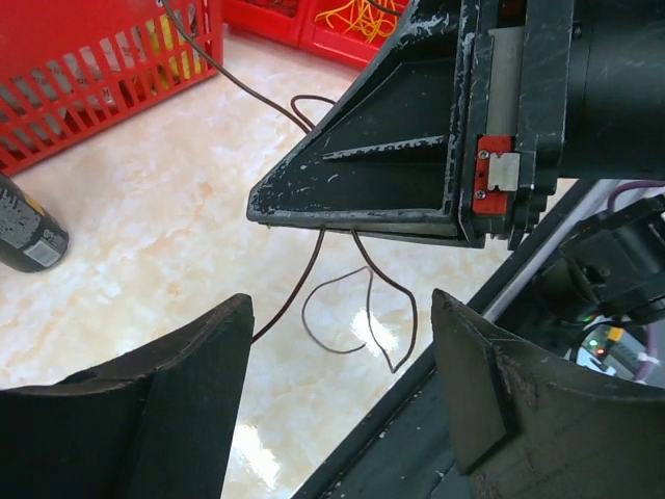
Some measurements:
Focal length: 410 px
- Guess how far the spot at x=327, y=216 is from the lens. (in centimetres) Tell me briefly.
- The spot at x=327, y=216 lies at roughly 13.6 centimetres from the camera.
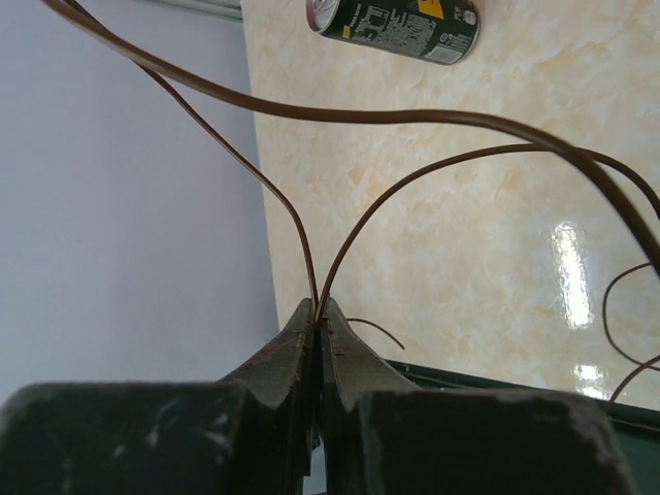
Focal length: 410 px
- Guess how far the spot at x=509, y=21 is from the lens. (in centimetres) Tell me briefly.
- The spot at x=509, y=21 lies at roughly 33.2 centimetres from the camera.
